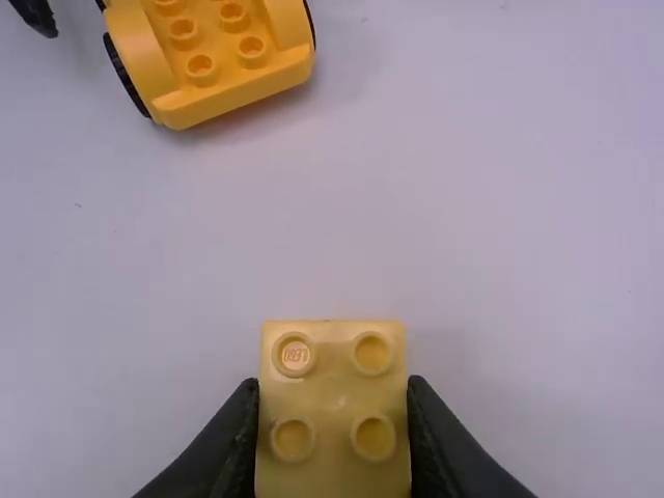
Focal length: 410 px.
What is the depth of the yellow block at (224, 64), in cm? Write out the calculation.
Actual size: about 5.5 cm
Edge pixels: (123, 64), (312, 64)
Size in pixels = 312 - 123 = 189 px
Depth = focal length * actual size / size in pixels = 410 * 5.5 / 189 = 11.9 cm
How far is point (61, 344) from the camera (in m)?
0.114
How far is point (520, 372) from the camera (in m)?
0.110
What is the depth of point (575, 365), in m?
0.111
